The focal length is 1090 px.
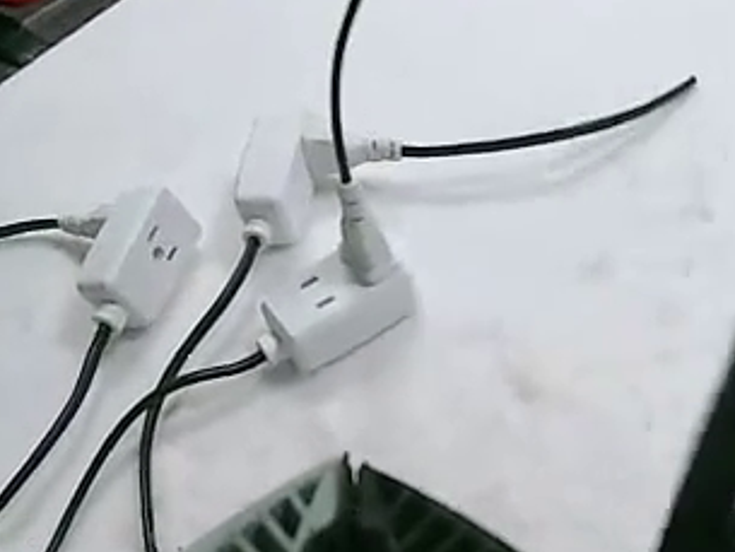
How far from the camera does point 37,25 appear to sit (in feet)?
6.413

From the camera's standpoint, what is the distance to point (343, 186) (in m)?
0.360

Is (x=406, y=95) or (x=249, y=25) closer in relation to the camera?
(x=406, y=95)

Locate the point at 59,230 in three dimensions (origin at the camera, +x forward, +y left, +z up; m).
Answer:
(0.454, 0.126, 0.019)

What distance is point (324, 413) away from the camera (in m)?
0.364

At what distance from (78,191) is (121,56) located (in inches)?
3.60

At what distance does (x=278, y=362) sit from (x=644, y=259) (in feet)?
0.435

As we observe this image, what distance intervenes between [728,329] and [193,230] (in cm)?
20.3

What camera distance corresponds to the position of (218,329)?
0.396 metres

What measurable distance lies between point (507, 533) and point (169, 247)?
17.2cm

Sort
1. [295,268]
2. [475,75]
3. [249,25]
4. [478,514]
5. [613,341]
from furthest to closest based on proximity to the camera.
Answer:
[249,25], [475,75], [295,268], [613,341], [478,514]

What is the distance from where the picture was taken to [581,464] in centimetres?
32.8

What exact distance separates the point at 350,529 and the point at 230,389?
0.862 feet

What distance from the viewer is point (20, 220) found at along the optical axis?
1.532 feet

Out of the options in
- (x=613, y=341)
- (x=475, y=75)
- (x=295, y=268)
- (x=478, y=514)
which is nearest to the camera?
(x=478, y=514)

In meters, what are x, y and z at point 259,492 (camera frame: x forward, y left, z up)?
(0.349, 0.035, -0.069)

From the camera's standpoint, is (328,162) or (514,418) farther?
(328,162)

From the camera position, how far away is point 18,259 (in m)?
0.450

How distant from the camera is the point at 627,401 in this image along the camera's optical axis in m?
0.338

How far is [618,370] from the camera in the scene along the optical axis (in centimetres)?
34.6

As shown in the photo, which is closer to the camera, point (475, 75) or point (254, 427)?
point (254, 427)

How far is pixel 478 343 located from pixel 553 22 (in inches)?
6.81

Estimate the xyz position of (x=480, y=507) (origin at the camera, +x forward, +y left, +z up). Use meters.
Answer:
(0.326, -0.034, -0.070)
